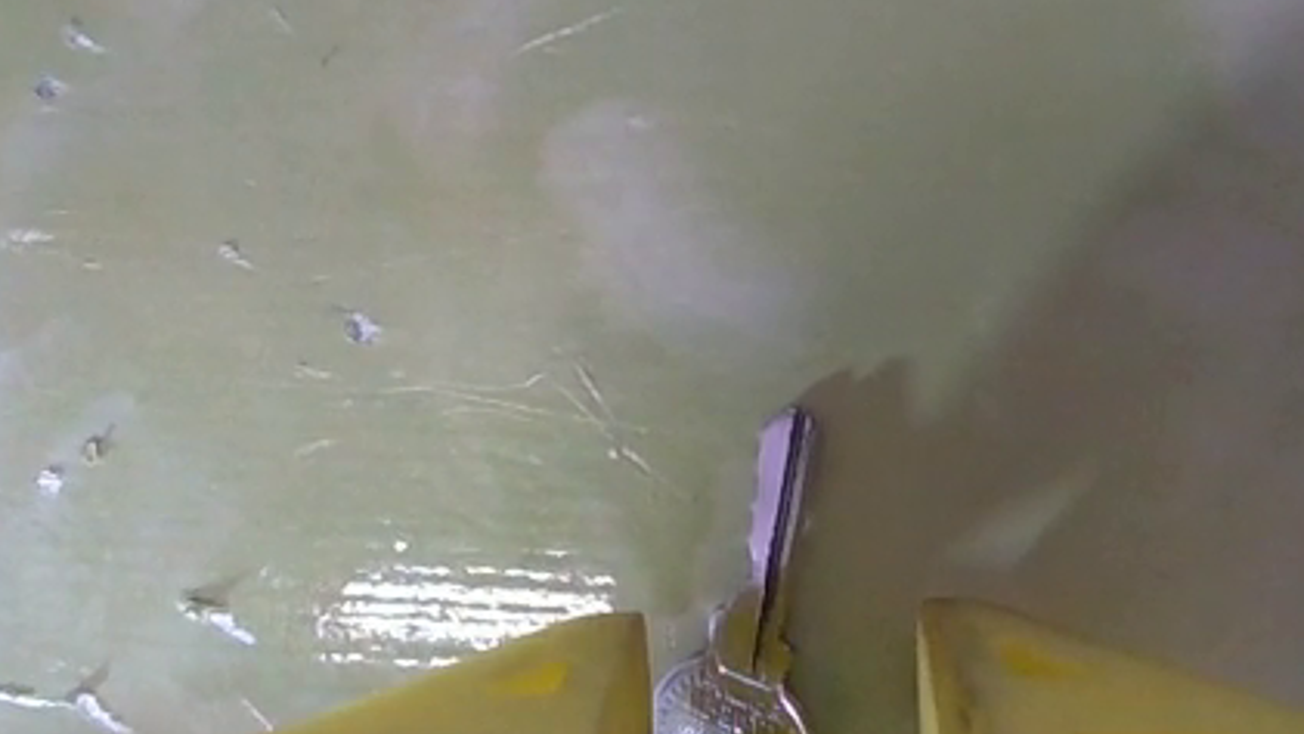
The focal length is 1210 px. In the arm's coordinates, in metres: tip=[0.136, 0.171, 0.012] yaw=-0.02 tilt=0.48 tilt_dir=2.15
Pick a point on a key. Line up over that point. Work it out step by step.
Key: pixel (760, 602)
Where the gripper would land: (799, 642)
Error right in the image ≈ -0.003 m
Error up in the image ≈ 0.003 m
Image right, in the arm's axes = (cos(yaw), sin(yaw)) = (cos(-0.02), sin(-0.02)) = (1.000, -0.020)
Image up, in the arm's axes = (-sin(yaw), cos(yaw)) = (0.020, 1.000)
Move = error right * image right + error up * image up = -0.003 * (1.000, -0.020) + 0.003 * (0.020, 1.000) = (-0.003, 0.003) m
Target = tip + move = (0.136, 0.171) + (-0.003, 0.003) = (0.133, 0.174) m
Distance to move = sqrt((-0.003)^2 + 0.003^2) = 0.004 m
Lined up already (within 0.02 m)? 0.004 < 0.02, so yes
